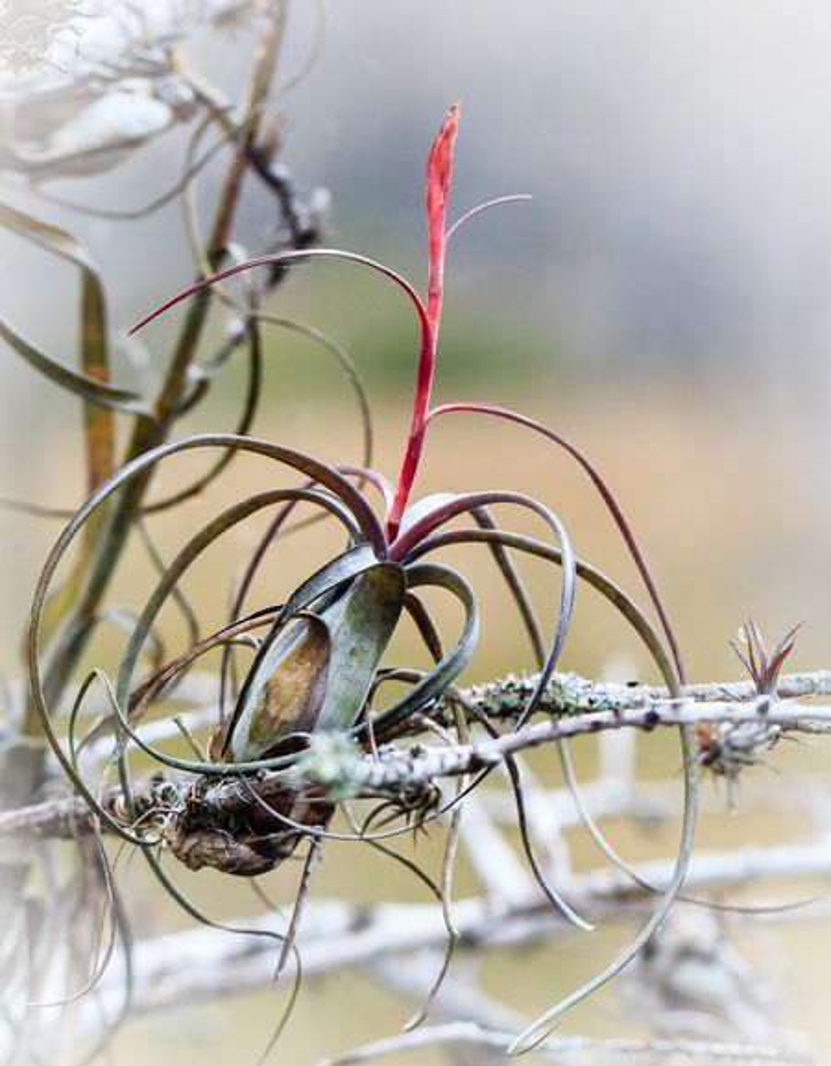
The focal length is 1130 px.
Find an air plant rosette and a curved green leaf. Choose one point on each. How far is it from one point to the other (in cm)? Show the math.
Air plant rosette: pixel (348, 630), depth ≈ 32.0 cm
Curved green leaf: pixel (447, 662), depth ≈ 30.2 cm
Difference in the image plane ≈ 2.9 cm
Depth difference = 32.0 - 30.2 = 1.8 cm
Distance = sqrt(difference in the image plane^2 + depth difference^2) = sqrt(2.9^2 + 1.8^2) = 3.4 cm
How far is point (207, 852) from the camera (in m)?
0.32
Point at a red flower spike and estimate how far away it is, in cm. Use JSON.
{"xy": [434, 307], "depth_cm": 32.9}
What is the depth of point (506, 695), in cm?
35.9
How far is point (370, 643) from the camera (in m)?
0.32
